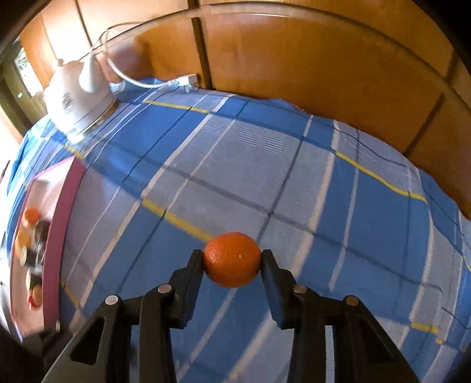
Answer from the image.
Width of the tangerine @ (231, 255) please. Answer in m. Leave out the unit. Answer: 0.037
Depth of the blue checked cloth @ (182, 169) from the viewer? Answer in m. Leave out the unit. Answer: 0.194
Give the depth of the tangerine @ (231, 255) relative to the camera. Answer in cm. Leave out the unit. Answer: 10.5
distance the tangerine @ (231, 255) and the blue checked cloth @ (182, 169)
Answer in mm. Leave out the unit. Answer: 126
